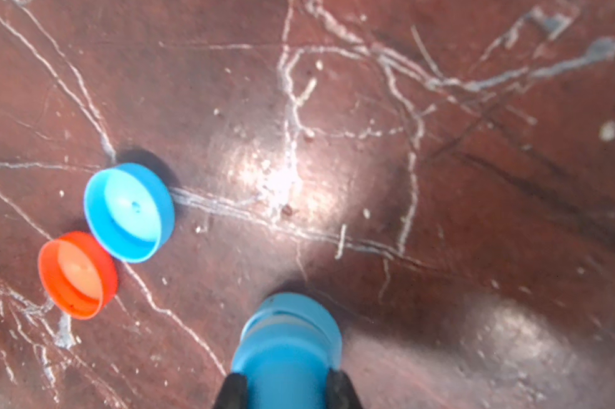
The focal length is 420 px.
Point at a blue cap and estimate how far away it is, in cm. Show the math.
Position in the image: (128, 202)
Edge pixels: (108, 168), (152, 255)
Span in pixels = √((152 − 108)² + (255 − 168)²) = 97 px
True span ≈ 2.7 cm
Depth = focal length × true span ÷ span in pixels = 420 × 2.7 ÷ 97 = 11.7 cm
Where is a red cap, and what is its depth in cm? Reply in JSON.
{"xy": [78, 275], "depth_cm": 14.2}
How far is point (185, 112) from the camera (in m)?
0.11
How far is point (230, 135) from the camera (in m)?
0.11
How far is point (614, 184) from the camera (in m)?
0.08
